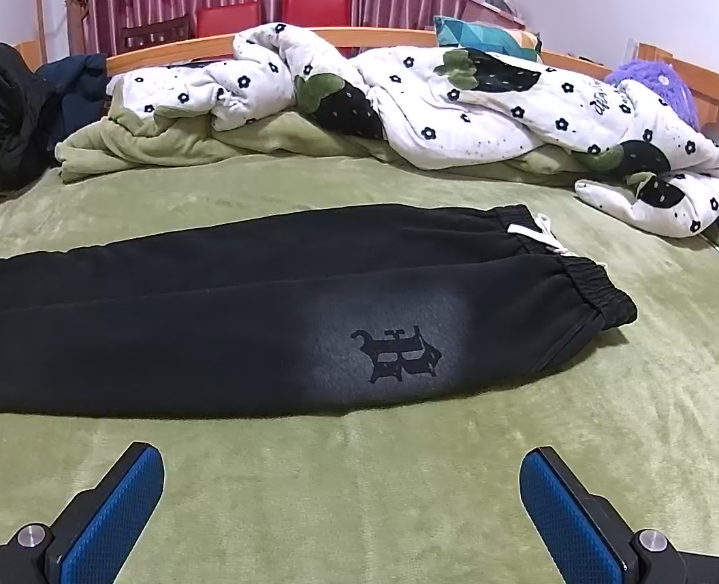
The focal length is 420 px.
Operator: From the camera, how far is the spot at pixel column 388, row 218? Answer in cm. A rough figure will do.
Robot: 55cm
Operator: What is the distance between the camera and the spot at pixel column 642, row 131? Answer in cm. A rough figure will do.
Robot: 61cm
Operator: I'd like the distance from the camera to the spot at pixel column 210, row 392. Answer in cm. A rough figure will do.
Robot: 31cm
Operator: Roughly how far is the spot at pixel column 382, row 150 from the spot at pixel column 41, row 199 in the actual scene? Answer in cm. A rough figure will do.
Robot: 74cm
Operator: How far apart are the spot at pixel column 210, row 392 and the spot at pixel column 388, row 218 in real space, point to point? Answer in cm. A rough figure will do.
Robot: 33cm
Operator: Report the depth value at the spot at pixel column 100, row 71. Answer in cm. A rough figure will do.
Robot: 87cm
